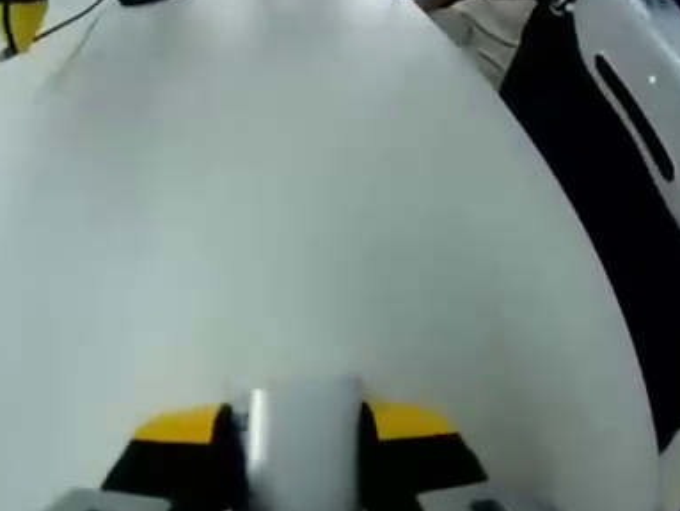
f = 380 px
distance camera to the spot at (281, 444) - 8.4 centimeters
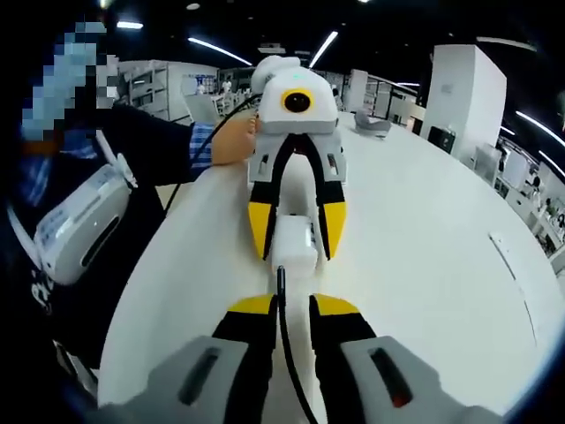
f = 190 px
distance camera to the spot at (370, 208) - 25.8 centimeters
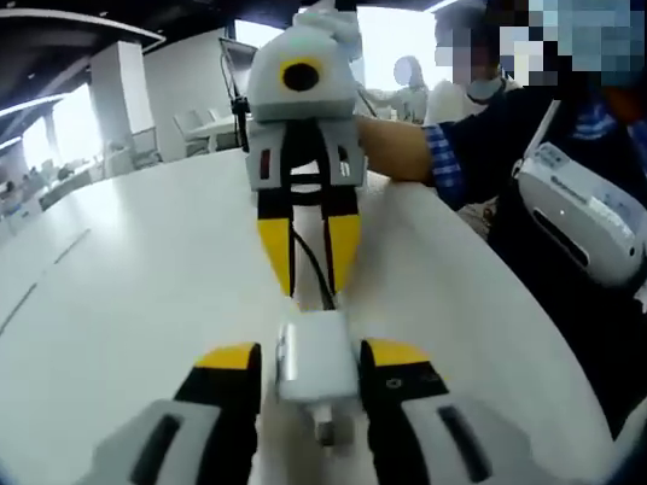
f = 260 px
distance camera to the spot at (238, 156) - 60.4 centimeters
